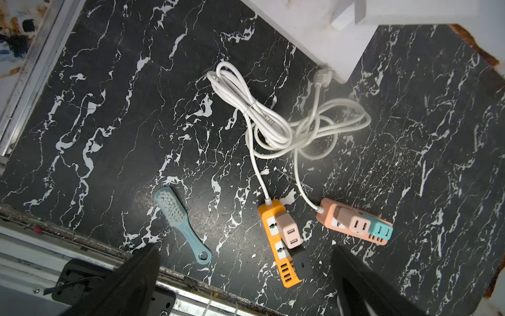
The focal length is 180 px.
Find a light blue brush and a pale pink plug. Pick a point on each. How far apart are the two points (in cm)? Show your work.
Light blue brush: pixel (165, 199), depth ≈ 31.8 cm
Pale pink plug: pixel (286, 225), depth ≈ 29.2 cm
Gap across the image ≈ 21.4 cm
Depth gap = 31.8 − 29.2 = 2.6 cm
Straight-line distance = √(gap across the image² + depth gap²) = √(21.4² + 2.6²) = 21.6 cm
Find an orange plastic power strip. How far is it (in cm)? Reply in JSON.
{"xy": [267, 212], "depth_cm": 33.2}
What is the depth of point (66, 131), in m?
0.295
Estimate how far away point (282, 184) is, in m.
0.364
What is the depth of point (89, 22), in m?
0.288
